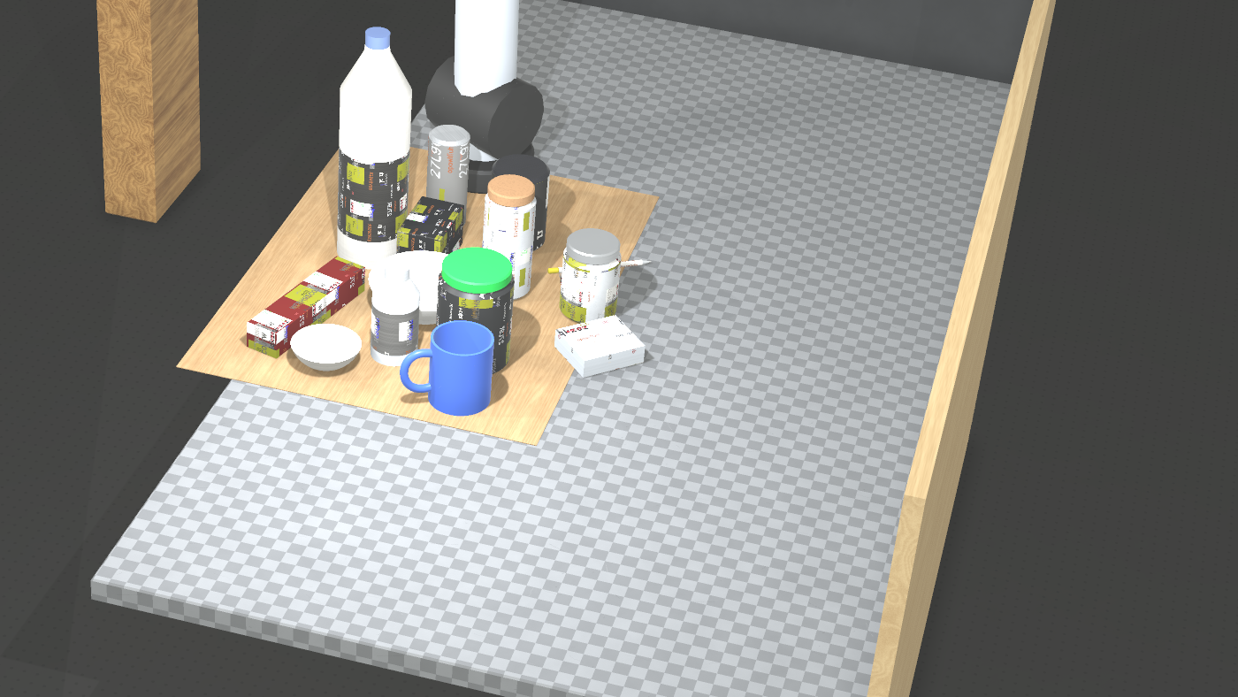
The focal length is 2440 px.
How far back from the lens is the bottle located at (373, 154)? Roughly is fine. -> Roughly 3.0 m from the viewpoint.
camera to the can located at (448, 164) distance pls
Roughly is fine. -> I'd estimate 3.1 m.
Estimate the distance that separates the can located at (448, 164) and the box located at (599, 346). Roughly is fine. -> They're about 0.4 m apart.
